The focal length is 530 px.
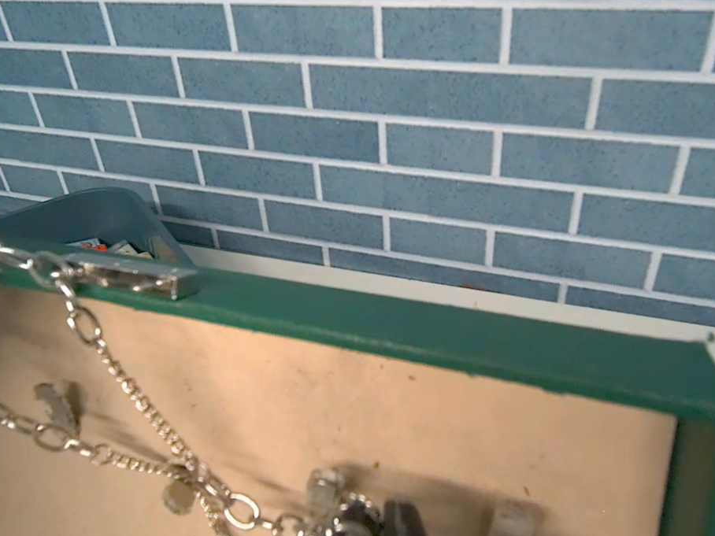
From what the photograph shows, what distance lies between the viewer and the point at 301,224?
50.6 centimetres

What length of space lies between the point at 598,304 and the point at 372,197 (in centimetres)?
20.5

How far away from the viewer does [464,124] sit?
397 mm

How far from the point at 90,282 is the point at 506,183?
34.8cm

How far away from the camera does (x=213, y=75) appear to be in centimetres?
44.9

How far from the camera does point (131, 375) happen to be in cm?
13.2

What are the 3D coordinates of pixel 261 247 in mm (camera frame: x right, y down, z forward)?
(-96, -21, 540)

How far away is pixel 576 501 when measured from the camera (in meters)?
0.10

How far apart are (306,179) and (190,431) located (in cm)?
36.4

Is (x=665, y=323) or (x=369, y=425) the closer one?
(x=369, y=425)

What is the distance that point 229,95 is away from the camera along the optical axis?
45.6cm

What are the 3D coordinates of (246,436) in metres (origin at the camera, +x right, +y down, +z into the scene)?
(-0.025, 0.036, 0.126)

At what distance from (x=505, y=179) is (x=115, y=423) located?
340 mm

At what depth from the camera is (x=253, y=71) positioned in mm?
435

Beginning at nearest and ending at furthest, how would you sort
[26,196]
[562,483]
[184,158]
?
[562,483], [184,158], [26,196]

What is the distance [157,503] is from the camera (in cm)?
14.2

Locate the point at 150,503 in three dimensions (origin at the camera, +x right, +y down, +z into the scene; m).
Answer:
(-0.054, 0.056, 0.143)

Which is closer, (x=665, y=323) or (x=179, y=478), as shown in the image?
(x=179, y=478)

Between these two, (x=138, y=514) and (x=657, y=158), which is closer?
(x=138, y=514)

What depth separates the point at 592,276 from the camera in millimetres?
428

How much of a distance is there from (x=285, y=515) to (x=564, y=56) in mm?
329

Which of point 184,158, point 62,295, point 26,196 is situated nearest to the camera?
point 62,295

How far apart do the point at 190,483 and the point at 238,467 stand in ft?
0.05
